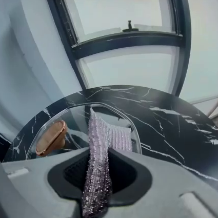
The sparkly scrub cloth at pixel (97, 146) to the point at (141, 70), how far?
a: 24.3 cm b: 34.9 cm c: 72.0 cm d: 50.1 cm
c
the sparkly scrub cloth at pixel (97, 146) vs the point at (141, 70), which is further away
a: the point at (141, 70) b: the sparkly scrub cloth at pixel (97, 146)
a
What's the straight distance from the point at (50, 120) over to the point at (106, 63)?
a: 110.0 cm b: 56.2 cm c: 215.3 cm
b
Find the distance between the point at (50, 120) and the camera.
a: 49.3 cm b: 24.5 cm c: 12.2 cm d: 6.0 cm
b
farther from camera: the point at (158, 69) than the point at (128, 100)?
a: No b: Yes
b
